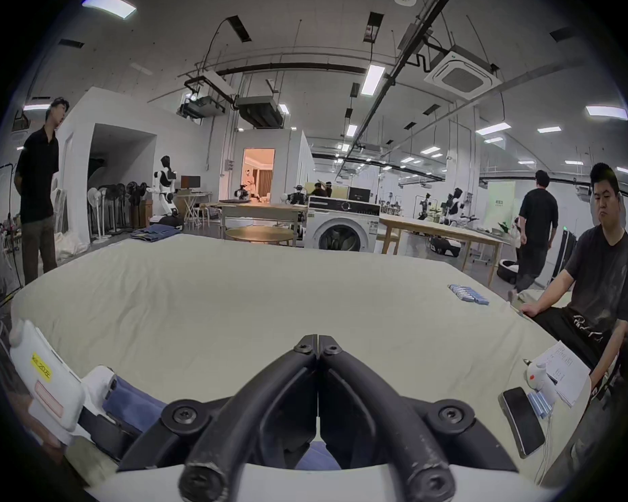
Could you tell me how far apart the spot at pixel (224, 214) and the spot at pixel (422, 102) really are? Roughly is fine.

794 centimetres

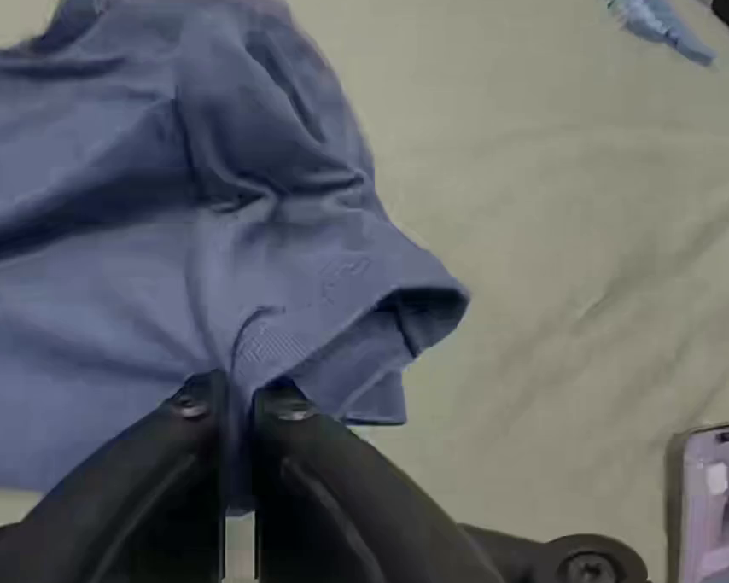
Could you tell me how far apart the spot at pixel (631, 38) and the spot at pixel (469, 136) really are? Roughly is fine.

31 centimetres

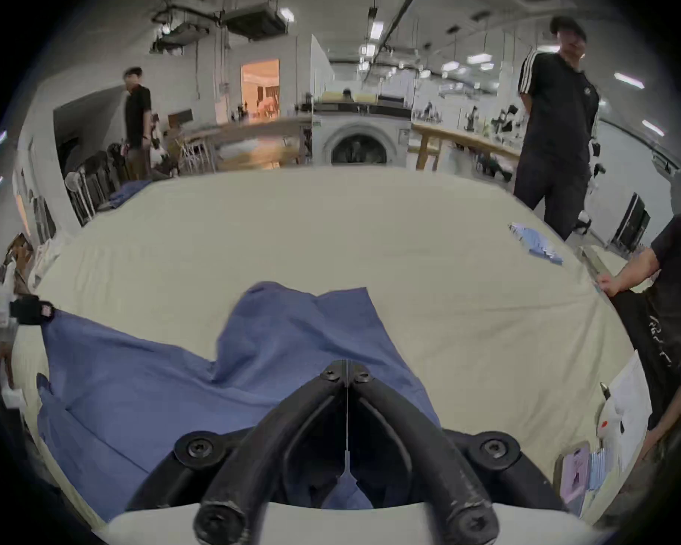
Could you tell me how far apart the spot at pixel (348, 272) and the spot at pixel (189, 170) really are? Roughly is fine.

421 centimetres

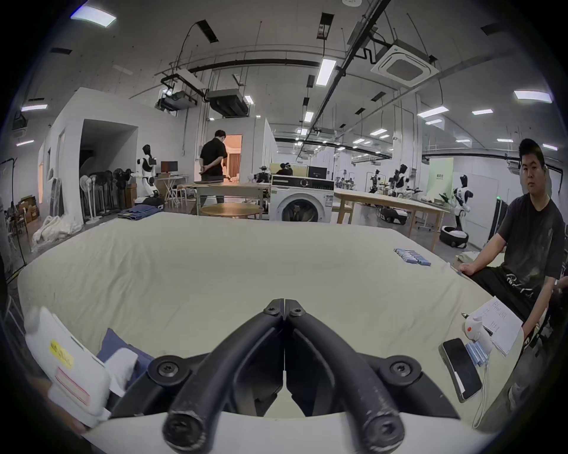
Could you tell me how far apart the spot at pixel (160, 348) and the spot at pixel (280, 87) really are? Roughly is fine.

870 centimetres

